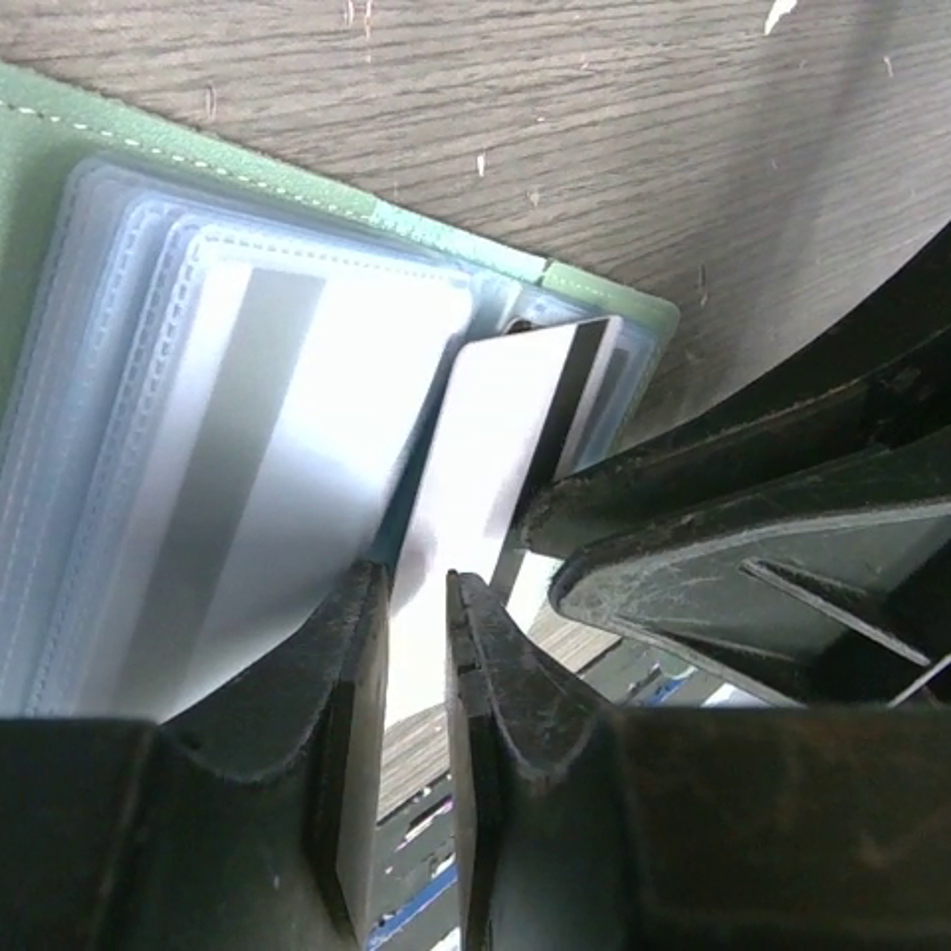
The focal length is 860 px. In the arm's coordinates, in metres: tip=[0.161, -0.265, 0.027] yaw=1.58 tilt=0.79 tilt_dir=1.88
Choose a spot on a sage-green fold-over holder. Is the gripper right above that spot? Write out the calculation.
Sage-green fold-over holder: at (8, 127)
Going straight down, the gripper lands at: (379, 560)
Gap right in the picture ≈ -0.042 m
Gap up in the picture ≈ 0.082 m
Picture right, in the arm's axes = (cos(yaw), sin(yaw)) = (cos(1.58), sin(1.58)) = (-0.009, 1.000)
Picture up, in the arm's axes = (-sin(yaw), cos(yaw)) = (-1.000, -0.009)
Move = gap right × picture right + gap up × picture up = -0.042 × (-0.009, 1.000) + 0.082 × (-1.000, -0.009) = (-0.082, -0.043) m
Target = tip + move = (0.161, -0.265) + (-0.082, -0.043) = (0.079, -0.308) m
Distance to move = √((-0.082)² + (-0.043)²) = 0.093 m
Lined up (within 0.02 m)? 0.093 ≥ 0.02, so no
